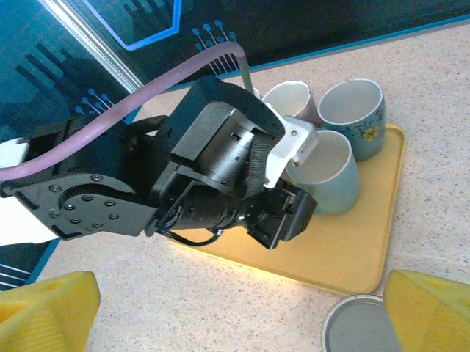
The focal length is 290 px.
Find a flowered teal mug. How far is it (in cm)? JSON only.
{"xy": [351, 108], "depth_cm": 39.0}
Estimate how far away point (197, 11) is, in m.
0.682
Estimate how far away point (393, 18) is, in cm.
55.7
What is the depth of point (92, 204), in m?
0.177
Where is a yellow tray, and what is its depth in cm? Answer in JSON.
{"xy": [336, 256], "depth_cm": 37.9}
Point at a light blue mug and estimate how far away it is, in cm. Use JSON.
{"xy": [328, 175], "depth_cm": 35.1}
